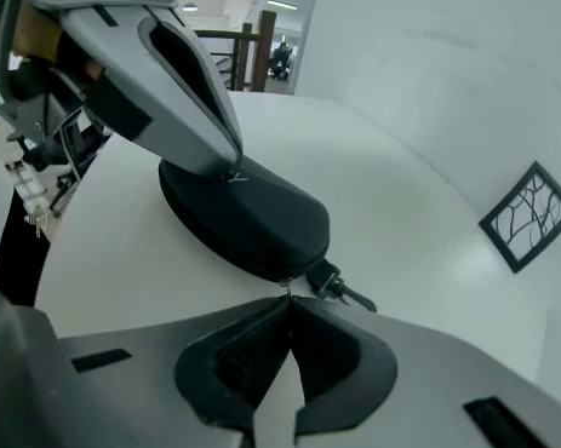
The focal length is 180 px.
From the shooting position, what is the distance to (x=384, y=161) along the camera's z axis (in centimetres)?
29.5

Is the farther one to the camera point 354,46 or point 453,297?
point 354,46

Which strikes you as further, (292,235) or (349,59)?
(349,59)

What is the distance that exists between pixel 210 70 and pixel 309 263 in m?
0.127

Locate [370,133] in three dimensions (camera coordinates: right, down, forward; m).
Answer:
(0.216, -0.217, 0.379)

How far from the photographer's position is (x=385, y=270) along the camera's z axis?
15.3cm

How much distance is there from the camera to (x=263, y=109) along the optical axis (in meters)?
0.370

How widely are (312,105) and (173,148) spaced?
1.640ft

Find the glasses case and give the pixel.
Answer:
(247, 212)

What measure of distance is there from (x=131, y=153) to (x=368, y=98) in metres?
0.595

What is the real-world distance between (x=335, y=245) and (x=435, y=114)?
1.312ft

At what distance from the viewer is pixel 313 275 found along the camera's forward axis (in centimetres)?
13.9

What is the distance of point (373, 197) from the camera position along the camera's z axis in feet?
0.721

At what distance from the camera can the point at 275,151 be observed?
0.843 feet

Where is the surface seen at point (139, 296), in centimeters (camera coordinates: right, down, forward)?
(-10.0, 5.3, 11.1)

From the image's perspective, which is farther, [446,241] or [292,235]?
[446,241]

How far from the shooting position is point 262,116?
1.111ft

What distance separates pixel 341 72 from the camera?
1.652ft
